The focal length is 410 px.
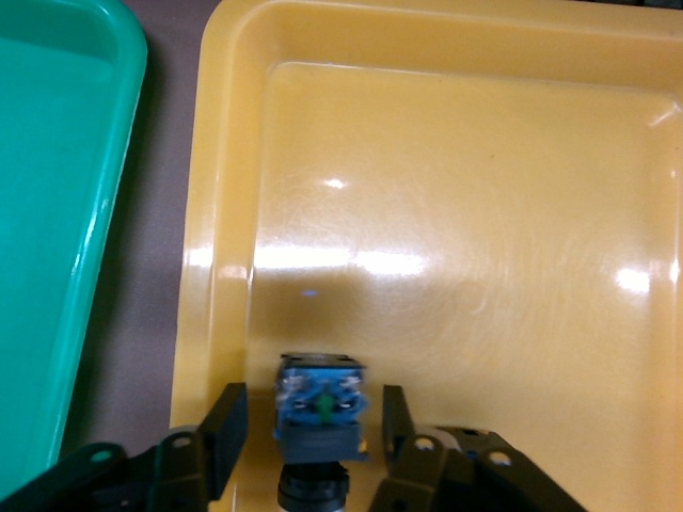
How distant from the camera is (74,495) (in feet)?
0.31

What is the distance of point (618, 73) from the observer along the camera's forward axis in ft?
0.67

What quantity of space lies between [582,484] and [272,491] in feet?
0.50

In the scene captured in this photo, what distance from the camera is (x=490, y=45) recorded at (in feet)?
0.62

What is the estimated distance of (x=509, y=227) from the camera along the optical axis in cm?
20.8

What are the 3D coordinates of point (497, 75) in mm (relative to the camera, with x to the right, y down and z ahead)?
(78, -93, 209)

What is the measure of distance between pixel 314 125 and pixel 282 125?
16mm

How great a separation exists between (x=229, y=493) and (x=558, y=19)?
0.849 ft

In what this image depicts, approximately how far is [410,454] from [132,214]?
0.17 m

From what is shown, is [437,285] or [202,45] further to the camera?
[437,285]

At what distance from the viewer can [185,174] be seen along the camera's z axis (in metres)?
0.20

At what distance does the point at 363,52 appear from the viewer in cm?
19.9

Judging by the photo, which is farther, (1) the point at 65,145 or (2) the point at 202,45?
(1) the point at 65,145

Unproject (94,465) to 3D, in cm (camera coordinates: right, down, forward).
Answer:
(-6.3, 5.2, 10.2)

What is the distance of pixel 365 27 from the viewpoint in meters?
0.18

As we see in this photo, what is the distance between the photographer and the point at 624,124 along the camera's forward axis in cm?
21.5

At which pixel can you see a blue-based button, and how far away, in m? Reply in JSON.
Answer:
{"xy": [320, 411], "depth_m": 0.162}

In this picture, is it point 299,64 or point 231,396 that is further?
point 299,64
